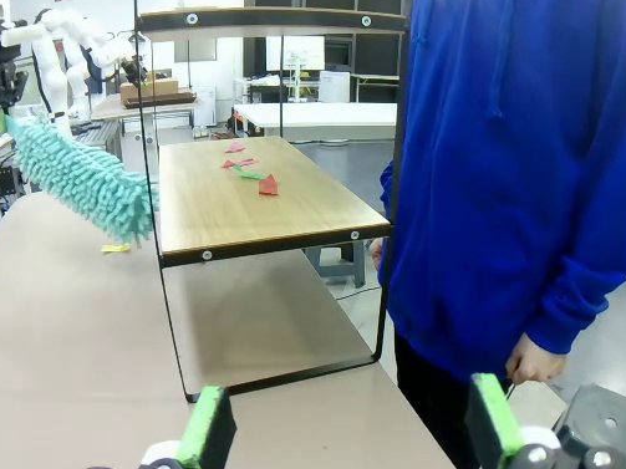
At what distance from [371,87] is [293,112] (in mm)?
5349

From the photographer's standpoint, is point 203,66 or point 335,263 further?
point 203,66

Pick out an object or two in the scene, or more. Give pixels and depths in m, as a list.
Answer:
- shelf [258,208]: 0.430 m
- blue hoodie [530,164]: 0.391 m

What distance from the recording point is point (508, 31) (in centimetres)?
35.4

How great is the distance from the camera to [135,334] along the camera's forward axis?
502 mm

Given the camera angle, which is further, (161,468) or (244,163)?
(244,163)

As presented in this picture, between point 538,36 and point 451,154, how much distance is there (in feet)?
0.514

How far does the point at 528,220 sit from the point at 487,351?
17.3 centimetres

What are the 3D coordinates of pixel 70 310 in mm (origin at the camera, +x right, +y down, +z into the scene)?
(-329, 98, 539)

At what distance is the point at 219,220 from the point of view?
40.2cm

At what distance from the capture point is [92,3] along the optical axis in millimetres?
5108

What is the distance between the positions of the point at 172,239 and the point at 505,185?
31.7 centimetres

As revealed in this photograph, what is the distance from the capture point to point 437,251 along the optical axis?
19.80 inches

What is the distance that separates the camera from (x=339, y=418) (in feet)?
1.293

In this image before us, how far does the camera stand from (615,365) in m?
1.649

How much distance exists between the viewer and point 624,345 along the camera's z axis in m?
1.774

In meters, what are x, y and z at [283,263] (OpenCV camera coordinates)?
(-0.045, 0.043, 0.678)

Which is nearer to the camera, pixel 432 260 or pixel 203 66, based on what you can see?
pixel 432 260
